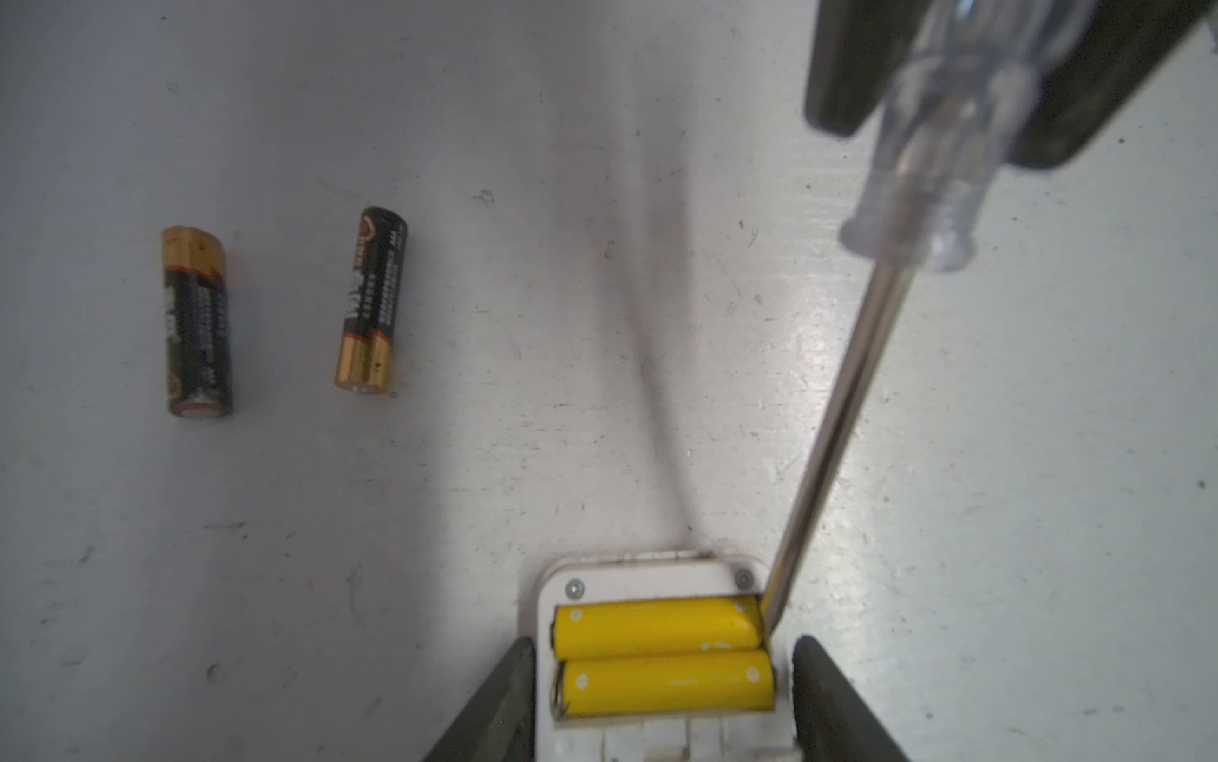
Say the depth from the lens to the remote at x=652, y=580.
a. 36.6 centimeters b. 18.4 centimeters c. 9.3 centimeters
c

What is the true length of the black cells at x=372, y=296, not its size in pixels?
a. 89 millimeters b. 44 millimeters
b

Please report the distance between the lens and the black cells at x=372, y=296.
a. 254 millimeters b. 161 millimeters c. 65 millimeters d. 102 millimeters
d

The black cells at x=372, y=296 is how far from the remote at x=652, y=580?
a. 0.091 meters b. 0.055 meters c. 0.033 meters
a

